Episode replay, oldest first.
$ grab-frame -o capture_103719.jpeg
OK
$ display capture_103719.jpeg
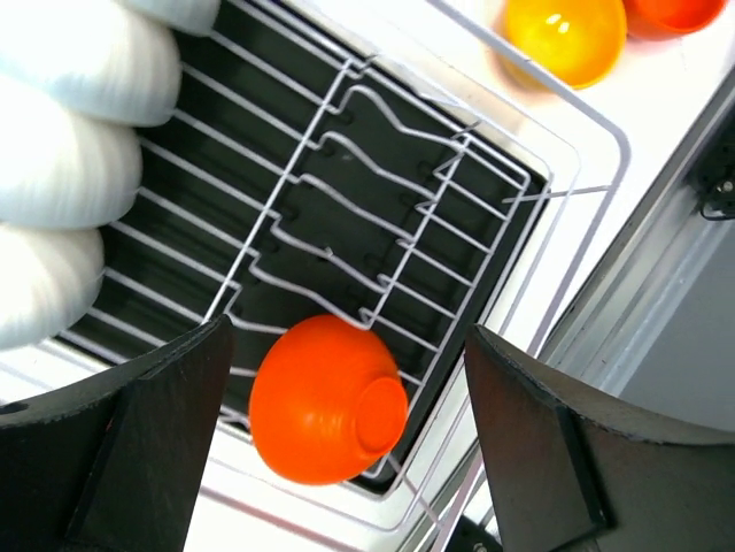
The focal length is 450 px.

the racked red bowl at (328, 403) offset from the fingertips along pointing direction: 26 millimeters
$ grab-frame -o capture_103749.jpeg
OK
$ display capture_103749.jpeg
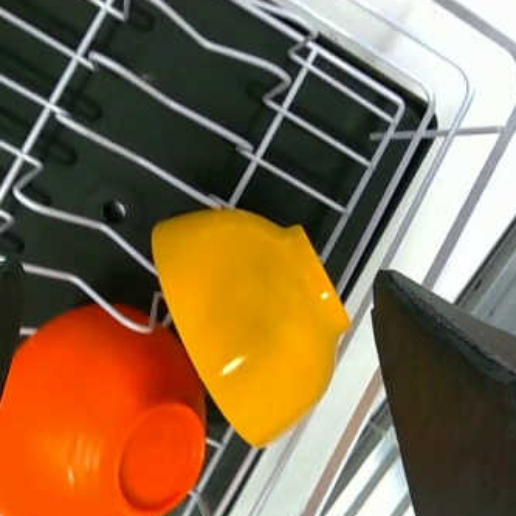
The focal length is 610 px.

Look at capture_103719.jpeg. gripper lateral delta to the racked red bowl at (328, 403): 16 millimeters to the left
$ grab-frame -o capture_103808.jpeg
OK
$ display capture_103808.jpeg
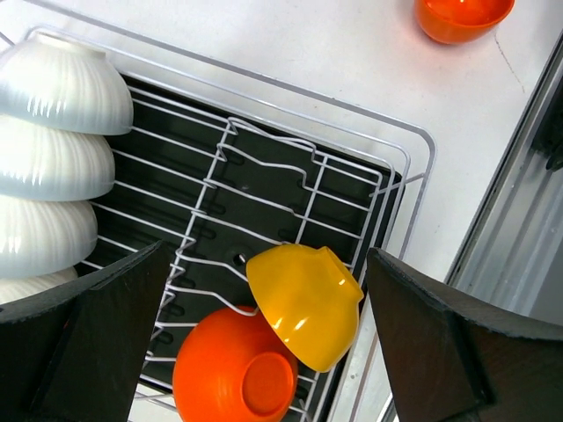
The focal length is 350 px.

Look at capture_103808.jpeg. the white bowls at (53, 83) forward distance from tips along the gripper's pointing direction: 167 millimeters
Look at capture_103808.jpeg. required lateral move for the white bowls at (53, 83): Left
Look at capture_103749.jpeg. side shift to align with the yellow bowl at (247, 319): 16 millimeters to the right
